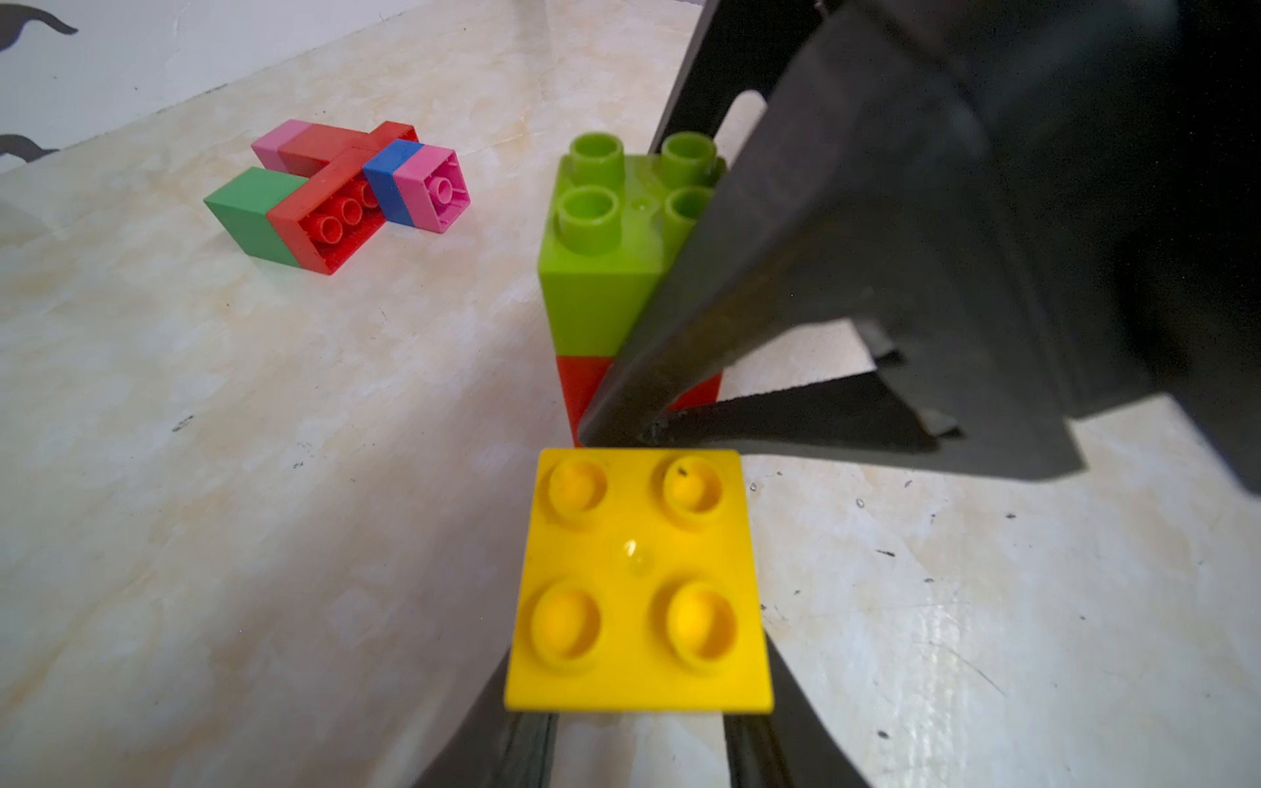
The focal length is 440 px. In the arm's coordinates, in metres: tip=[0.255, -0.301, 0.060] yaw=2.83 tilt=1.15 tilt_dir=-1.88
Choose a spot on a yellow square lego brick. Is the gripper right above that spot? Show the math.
Yellow square lego brick: pixel (636, 578)
Spot straight below the gripper: (635, 627)
Error right in the image ≈ 0.000 m
Error up in the image ≈ -0.002 m
Image right, in the arm's axes = (cos(yaw), sin(yaw)) = (cos(2.83), sin(2.83)) = (-0.952, 0.307)
Image up, in the arm's axes = (-sin(yaw), cos(yaw)) = (-0.307, -0.952)
Move = error right * image right + error up * image up = 0.000 * (-0.952, 0.307) + (-0.002) * (-0.307, -0.952) = (0.001, 0.002) m
New position = tip + move = (0.255, -0.301) + (0.001, 0.002) = (0.256, -0.299) m
Length of the move = sqrt(0.001^2 + 0.002^2) = 0.002 m
Lined up (within 0.02 m)? 0.002 < 0.02, so yes
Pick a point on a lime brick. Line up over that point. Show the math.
Lime brick: pixel (607, 251)
Spot straight below the gripper: (635, 627)
Error right in the image ≈ -0.004 m
Error up in the image ≈ 0.035 m
Image right, in the arm's axes = (cos(yaw), sin(yaw)) = (cos(2.83), sin(2.83)) = (-0.952, 0.307)
Image up, in the arm's axes = (-sin(yaw), cos(yaw)) = (-0.307, -0.952)
Move = error right * image right + error up * image up = -0.004 * (-0.952, 0.307) + 0.035 * (-0.307, -0.952) = (-0.007, -0.035) m
New position = tip + move = (0.255, -0.301) + (-0.007, -0.035) = (0.248, -0.336) m
Length of the move = sqrt((-0.007)^2 + (-0.035)^2) = 0.036 m
Lined up before moving (within 0.02 m)? 0.036 >= 0.02, so no
